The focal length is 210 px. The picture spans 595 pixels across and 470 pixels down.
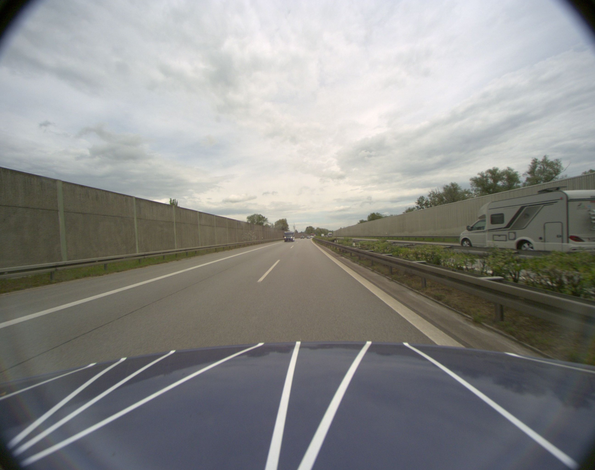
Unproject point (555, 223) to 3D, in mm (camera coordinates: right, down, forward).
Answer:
(10004, -530, 8146)

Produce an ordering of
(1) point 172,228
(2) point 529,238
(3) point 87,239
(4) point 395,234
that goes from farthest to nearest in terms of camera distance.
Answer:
(4) point 395,234
(1) point 172,228
(3) point 87,239
(2) point 529,238

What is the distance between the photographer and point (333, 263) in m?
12.1

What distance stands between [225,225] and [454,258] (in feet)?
89.3

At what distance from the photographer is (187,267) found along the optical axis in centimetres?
1148

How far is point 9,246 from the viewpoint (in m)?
7.66

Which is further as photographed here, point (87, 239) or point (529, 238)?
point (87, 239)

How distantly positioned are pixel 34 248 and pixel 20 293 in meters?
2.94

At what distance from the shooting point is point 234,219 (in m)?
32.3

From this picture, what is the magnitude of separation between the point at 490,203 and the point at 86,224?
2985 cm

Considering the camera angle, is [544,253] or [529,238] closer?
[544,253]

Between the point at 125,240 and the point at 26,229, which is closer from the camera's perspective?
the point at 26,229

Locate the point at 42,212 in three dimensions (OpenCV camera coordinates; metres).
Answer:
(-10.63, -1.04, 8.68)

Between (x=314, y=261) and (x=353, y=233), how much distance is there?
67.7 m

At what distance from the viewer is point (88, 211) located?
10.6m

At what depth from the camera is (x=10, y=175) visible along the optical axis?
306 inches

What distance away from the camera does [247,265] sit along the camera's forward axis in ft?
38.6

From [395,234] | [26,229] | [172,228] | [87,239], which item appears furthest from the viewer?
[395,234]

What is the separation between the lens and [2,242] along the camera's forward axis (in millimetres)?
7486

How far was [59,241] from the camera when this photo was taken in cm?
920

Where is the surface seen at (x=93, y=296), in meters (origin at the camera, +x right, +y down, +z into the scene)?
(-6.02, 1.74, 6.12)

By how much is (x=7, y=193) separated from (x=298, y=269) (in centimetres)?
1140

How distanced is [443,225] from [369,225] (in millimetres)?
31158
